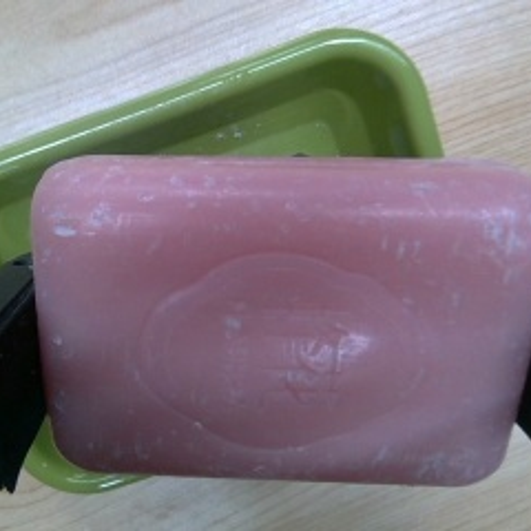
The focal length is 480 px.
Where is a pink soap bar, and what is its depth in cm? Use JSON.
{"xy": [290, 302], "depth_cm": 6.3}
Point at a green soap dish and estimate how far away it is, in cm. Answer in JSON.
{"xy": [321, 98], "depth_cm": 13.1}
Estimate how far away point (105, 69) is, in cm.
14.5
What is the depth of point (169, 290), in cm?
6.3
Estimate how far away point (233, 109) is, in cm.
12.1
